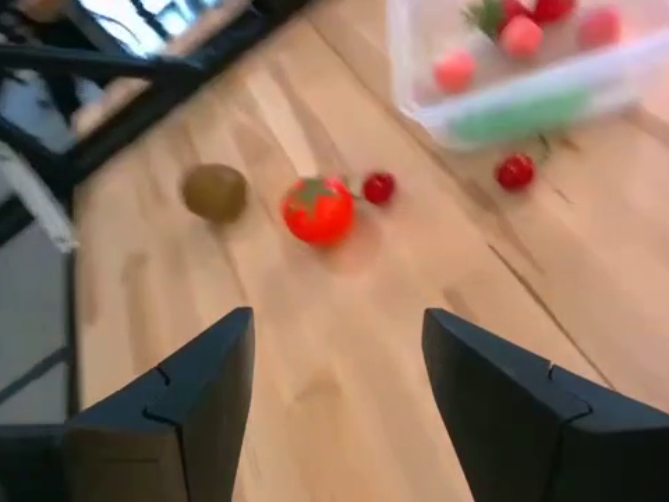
I'm wondering whether the red cherry located at (514, 173) is less wide than 12 mm. Answer yes or no. Answer: no
Find the true width of the red tomato located at (317, 204). Answer: approximately 53 mm
Grasp planning: width of the brown kiwi? Answer: approximately 58 mm
Which is nearer in depth, the red tomato located at (317, 204) or the brown kiwi? Answer: the red tomato
